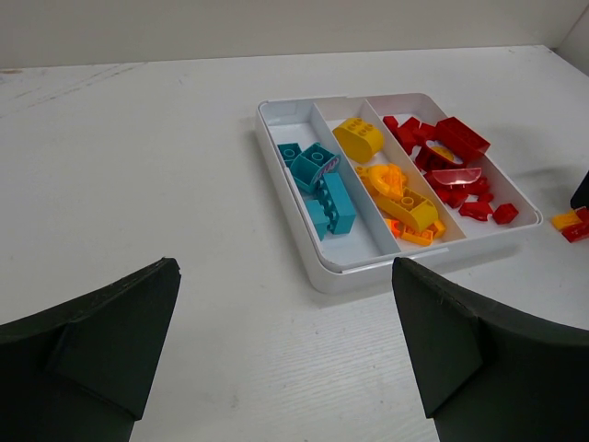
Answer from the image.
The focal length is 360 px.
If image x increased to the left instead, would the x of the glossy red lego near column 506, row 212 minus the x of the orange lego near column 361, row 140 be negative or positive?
negative
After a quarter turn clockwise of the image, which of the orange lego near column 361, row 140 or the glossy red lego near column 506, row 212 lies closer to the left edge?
the glossy red lego
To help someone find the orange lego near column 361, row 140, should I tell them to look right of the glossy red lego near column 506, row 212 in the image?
no
